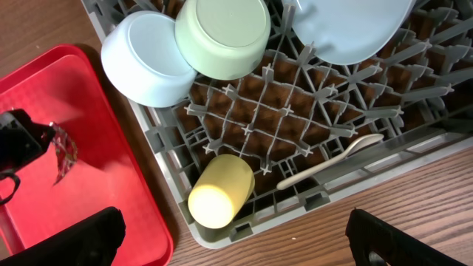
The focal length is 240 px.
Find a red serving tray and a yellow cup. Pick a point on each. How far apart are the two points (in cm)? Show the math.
Red serving tray: at (53, 88), depth ≈ 41.0 cm
Yellow cup: at (222, 189), depth ≈ 27.0 cm
Difference in the image plane ≈ 33.0 cm
Depth difference = 41.0 - 27.0 = 14.0 cm
Total distance = √(difference in the image plane² + depth difference²) = √(33.0² + 14.0²) = 35.8 cm
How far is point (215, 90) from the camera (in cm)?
36.4
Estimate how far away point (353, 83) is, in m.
0.328
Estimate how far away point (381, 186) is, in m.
0.351
